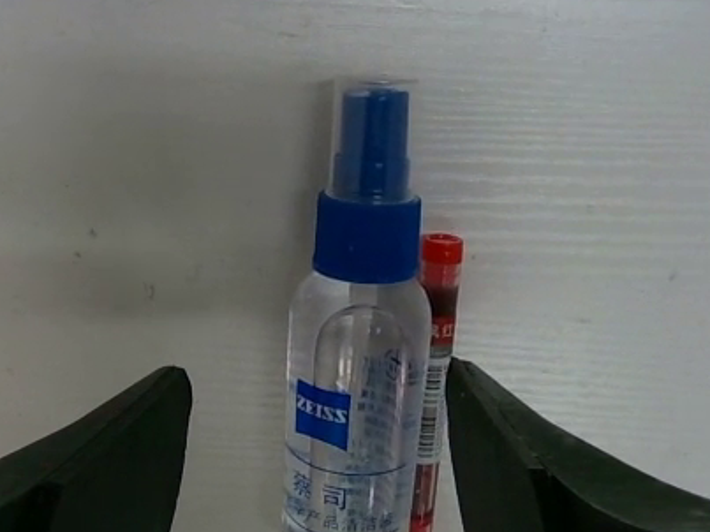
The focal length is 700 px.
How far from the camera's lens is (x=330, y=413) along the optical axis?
0.15m

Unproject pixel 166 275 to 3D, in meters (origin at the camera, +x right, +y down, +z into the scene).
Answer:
(-0.045, 0.002, 0.167)

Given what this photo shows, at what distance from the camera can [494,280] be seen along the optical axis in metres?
0.17

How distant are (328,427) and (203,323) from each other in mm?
44

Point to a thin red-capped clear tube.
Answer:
[430, 425]

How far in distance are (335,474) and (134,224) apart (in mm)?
74

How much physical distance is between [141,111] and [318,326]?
0.06m

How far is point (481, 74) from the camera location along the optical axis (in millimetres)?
156

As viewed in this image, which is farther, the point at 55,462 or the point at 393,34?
the point at 393,34

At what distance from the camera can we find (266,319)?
6.75 inches

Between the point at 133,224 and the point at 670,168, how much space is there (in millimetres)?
127

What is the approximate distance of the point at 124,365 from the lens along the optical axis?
174 millimetres

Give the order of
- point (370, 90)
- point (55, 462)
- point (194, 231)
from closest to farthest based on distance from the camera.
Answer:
1. point (55, 462)
2. point (370, 90)
3. point (194, 231)

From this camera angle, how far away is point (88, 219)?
0.532ft

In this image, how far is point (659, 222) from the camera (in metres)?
0.17

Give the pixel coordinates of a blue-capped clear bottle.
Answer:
(356, 443)

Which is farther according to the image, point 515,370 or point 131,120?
point 515,370

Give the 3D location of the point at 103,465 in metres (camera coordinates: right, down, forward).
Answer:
(-0.035, 0.027, 0.094)

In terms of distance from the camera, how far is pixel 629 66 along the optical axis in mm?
157
